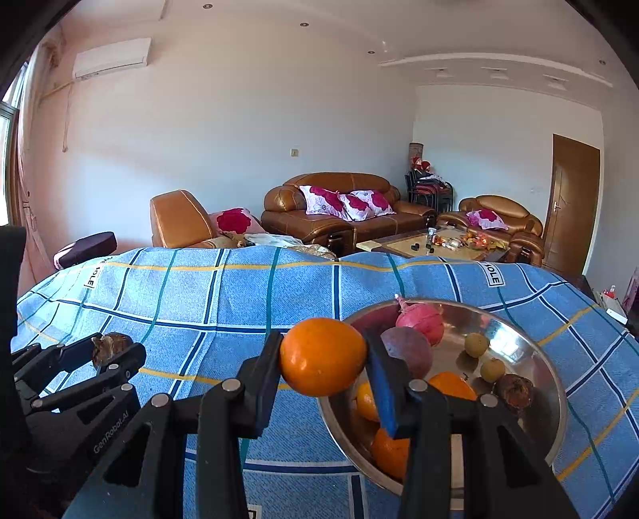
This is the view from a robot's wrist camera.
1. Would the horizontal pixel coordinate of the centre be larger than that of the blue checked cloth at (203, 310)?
Yes.
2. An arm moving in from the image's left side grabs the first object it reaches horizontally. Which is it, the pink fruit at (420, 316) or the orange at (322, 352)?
The orange.
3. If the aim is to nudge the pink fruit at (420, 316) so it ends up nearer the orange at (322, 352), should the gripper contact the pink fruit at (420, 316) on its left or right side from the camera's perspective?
Right.
